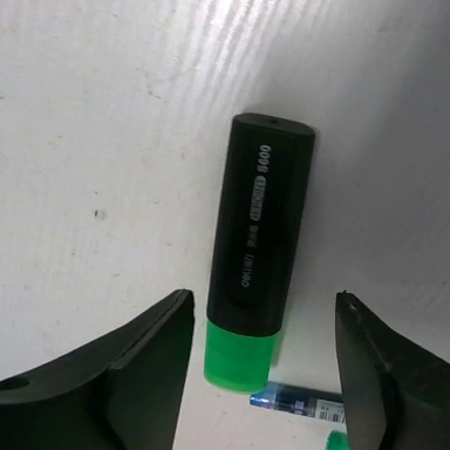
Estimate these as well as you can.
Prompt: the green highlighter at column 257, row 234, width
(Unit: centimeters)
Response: It measures about 2.5 centimetres.

